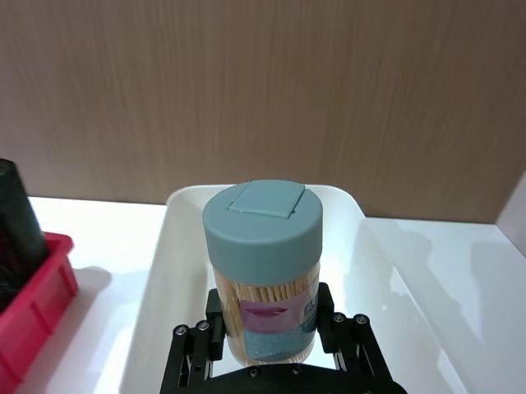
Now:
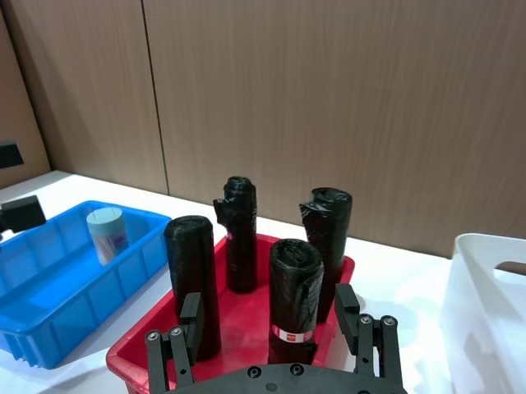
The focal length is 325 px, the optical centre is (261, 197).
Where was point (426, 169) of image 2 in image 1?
[171, 118]
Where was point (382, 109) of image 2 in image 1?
[101, 50]
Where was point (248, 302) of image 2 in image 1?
out of view
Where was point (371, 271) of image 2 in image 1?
[132, 238]
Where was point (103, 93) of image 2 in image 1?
out of view
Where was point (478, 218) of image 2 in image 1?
[233, 164]
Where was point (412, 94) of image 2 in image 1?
[127, 30]
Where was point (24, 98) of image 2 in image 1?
out of view
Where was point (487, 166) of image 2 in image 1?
[225, 108]
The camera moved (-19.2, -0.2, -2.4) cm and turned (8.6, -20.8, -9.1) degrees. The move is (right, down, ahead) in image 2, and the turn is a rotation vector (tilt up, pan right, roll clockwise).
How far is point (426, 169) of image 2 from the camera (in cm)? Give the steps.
Same point in image 1: (171, 118)
Lens distortion: small
With the camera's turn undone = (171, 118) rotated by (-8.6, 20.8, 9.1) degrees = (301, 167)
Parallax in x = 301 - 426 = -125 px
Pixels from centre = 301 - 261 = 40 px
Depth = (focal length * move right - pixels from centre * move ahead) / parallax = (325 * (-19.2) - 40 * (-2.4)) / (-125) = (-6240 - (-96)) / (-125) = -6144 / (-125) = 49.2 cm
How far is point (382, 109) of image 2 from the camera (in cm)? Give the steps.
Same point in image 1: (101, 50)
Lens distortion: small
With the camera's turn undone = (101, 50) rotated by (-8.6, 20.8, 9.1) degrees = (252, 104)
Parallax in x = 252 - 382 = -130 px
Pixels from centre = 252 - 261 = -9 px
Depth = (focal length * move right - pixels from centre * move ahead) / parallax = (325 * (-19.2) - (-9) * (-2.4)) / (-130) = (-6240 - 21.6) / (-130) = -6261.6 / (-130) = 48.2 cm
